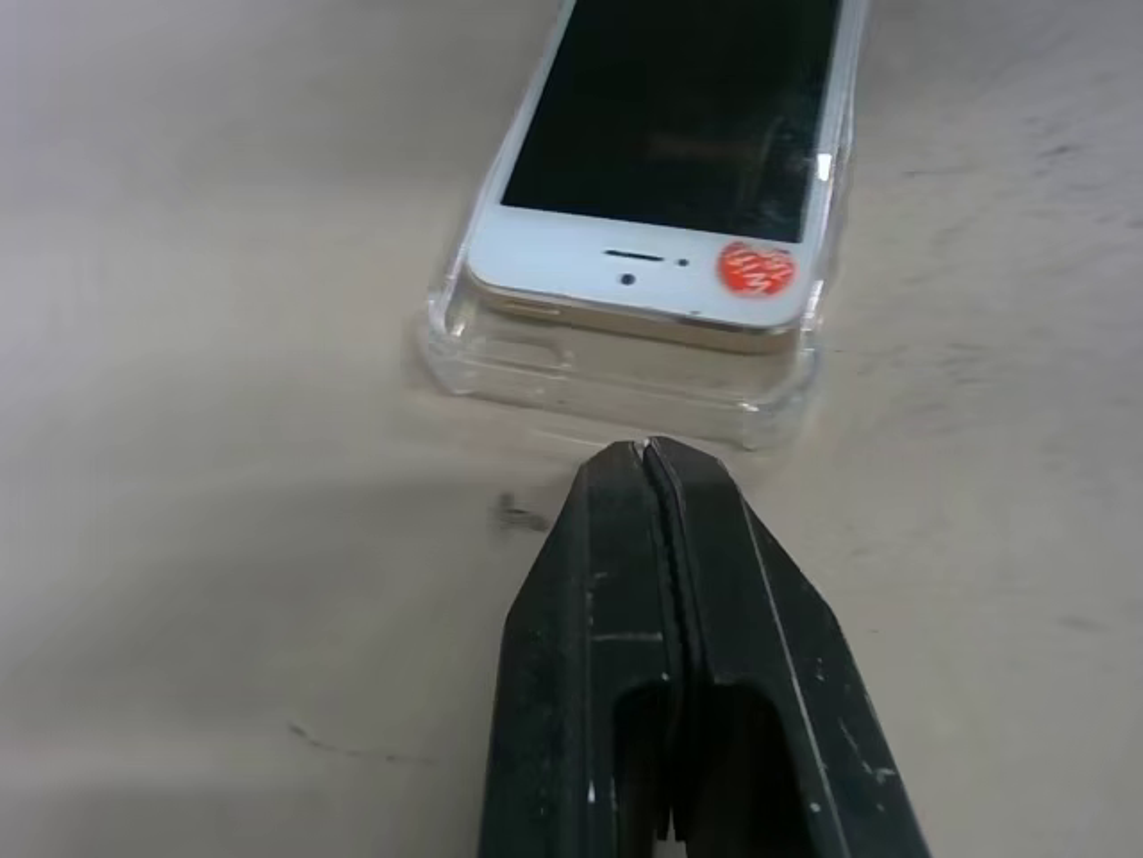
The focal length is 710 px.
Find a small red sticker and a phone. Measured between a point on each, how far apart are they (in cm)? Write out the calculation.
Small red sticker: pixel (752, 272), depth ≈ 10.6 cm
Phone: pixel (656, 201), depth ≈ 11.5 cm
Gap across the image ≈ 1.9 cm
Depth gap = 11.5 − 10.6 = 0.9 cm
Distance = √(gap across the image² + depth gap²) = √(1.9² + 0.9²) = 2.1 cm
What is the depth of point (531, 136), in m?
0.125
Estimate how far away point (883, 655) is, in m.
0.085
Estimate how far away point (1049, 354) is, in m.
0.102
